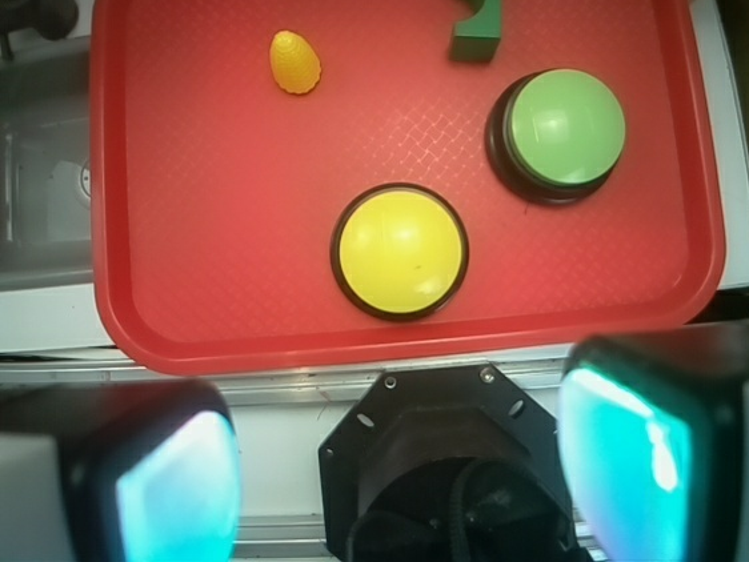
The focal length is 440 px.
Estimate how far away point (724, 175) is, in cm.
30.0
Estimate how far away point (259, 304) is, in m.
0.287
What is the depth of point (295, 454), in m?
0.283
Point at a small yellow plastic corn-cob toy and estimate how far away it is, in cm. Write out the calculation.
Location: (295, 63)
Endpoints: (270, 66), (317, 57)
Span in pixels = √((317 − 270)² + (66 − 57)²) = 48 px
Physical span ≈ 3.0 cm
Depth = focal length × physical span ÷ span in pixels = 440 × 3.0 ÷ 48 = 27.5 cm
